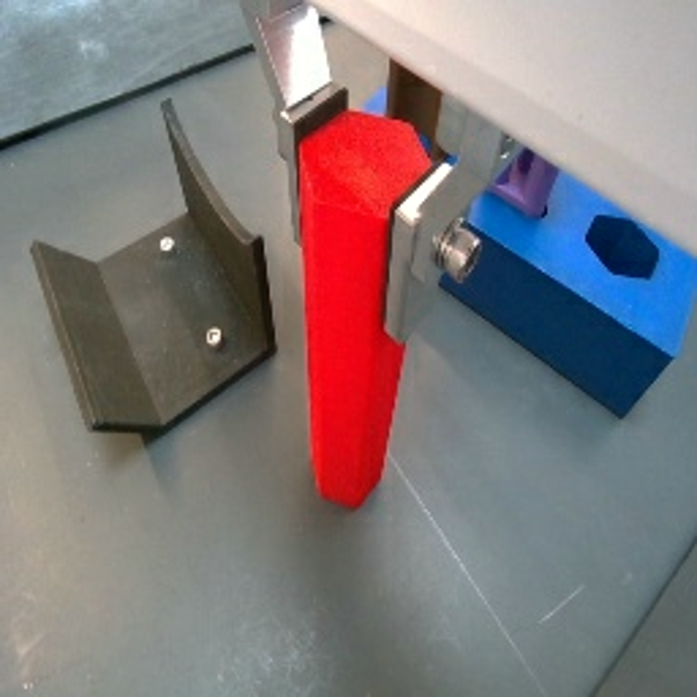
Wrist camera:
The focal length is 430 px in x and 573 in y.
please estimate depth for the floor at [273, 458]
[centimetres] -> ~24.4 centimetres
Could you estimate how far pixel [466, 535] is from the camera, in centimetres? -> ~22.6 centimetres
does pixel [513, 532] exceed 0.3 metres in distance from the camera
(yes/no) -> no
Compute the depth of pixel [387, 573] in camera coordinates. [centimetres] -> ~21.7 centimetres
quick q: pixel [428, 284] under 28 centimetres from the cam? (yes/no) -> yes
